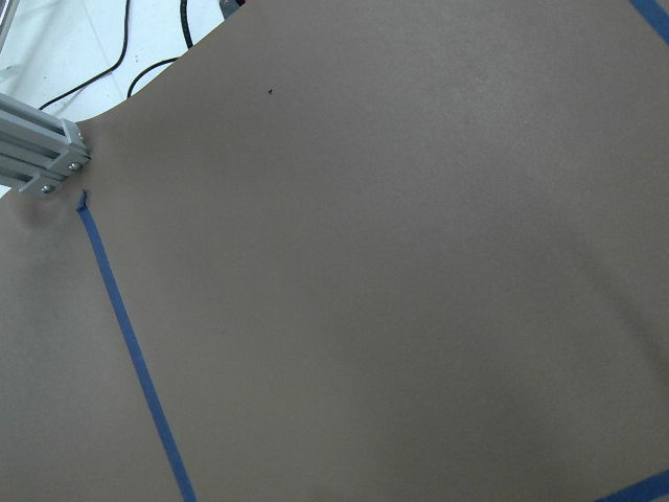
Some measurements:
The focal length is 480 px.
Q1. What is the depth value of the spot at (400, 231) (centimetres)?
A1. 30.5

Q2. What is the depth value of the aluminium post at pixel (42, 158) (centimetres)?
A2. 37.7

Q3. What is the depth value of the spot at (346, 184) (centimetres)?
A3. 32.3

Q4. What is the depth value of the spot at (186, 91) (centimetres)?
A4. 38.3

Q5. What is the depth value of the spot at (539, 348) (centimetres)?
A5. 26.6

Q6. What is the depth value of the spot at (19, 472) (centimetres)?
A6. 38.5

